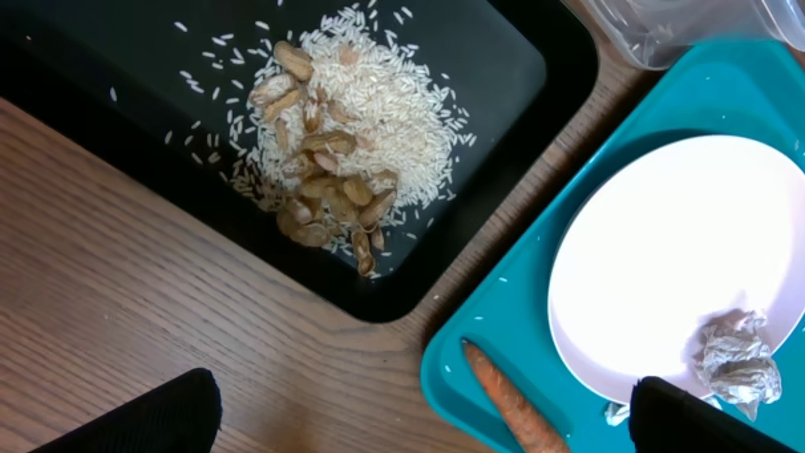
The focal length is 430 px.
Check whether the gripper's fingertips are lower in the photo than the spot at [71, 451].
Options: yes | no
no

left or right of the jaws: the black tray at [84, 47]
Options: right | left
left

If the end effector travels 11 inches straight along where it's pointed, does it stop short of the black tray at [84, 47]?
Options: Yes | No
No

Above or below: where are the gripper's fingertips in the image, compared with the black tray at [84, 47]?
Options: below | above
below

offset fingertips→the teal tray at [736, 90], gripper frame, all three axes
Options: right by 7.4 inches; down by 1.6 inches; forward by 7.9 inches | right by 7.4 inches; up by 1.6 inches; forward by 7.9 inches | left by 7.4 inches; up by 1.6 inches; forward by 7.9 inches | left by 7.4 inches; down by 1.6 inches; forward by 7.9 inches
right by 7.4 inches; up by 1.6 inches; forward by 7.9 inches

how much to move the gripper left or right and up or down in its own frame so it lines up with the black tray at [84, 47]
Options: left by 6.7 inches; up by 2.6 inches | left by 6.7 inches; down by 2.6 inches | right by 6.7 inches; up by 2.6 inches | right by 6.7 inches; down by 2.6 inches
left by 6.7 inches; up by 2.6 inches

